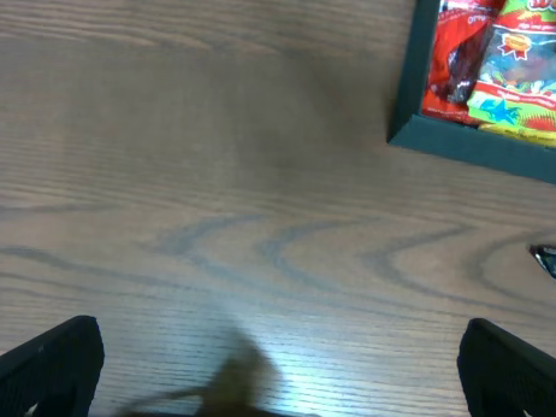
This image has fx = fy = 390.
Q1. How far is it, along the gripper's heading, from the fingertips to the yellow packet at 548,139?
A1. 10.8 inches

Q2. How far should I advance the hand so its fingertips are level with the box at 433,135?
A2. 11.0 inches

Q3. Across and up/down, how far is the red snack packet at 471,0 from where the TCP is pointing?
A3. 7.6 inches right; 3.2 inches up

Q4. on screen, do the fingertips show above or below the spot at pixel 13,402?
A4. Above

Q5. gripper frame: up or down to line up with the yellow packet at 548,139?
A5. Down

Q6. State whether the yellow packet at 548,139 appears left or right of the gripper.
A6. Right

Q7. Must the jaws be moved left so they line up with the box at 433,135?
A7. No

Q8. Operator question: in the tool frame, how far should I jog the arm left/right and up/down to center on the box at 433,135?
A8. 5.7 inches right; 1.3 inches down

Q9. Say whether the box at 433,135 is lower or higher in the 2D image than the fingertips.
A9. Higher

